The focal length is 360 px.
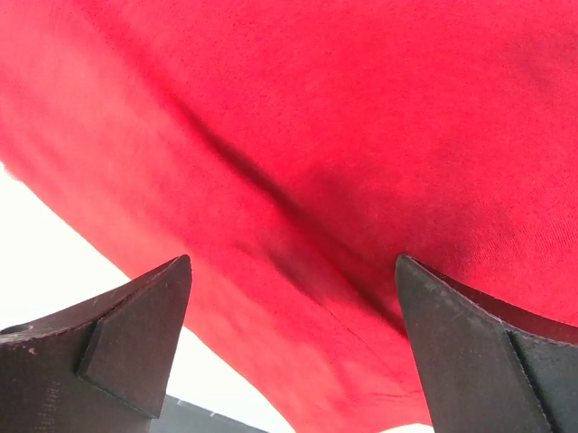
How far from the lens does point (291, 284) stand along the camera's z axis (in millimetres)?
172

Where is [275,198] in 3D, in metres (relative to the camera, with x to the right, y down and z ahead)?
(-0.009, -0.010, 0.153)

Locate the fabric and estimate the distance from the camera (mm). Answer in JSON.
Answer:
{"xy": [361, 108], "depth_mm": 120}

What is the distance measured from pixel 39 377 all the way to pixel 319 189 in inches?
4.19

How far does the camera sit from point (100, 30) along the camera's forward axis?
0.442 feet

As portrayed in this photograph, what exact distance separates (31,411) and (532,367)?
0.091 meters

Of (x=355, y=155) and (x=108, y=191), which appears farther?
(x=108, y=191)

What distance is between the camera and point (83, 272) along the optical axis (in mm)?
218

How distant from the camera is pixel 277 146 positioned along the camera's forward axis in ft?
0.454

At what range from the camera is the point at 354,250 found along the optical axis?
5.96 inches

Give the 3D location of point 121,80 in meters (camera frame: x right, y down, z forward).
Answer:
(-0.071, -0.057, 0.142)

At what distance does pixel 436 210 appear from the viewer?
0.132 meters

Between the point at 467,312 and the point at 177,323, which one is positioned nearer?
the point at 467,312

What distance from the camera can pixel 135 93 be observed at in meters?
0.142

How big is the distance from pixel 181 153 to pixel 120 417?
102 millimetres

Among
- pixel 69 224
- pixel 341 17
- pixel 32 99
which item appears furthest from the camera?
pixel 69 224

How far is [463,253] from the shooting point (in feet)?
0.451

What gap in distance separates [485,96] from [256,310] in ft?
0.456
